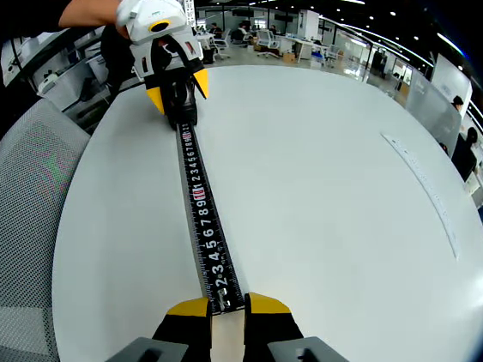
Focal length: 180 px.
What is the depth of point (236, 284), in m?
0.113
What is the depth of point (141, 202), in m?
0.175
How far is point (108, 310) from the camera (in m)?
0.116
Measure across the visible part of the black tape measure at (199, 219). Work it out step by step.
Actual span ≈ 2.6 cm
Edge pixels: (188, 223), (217, 214)
Span in the image = sqrt((217 - 188)^2 + (223 - 214)^2) = 30 px
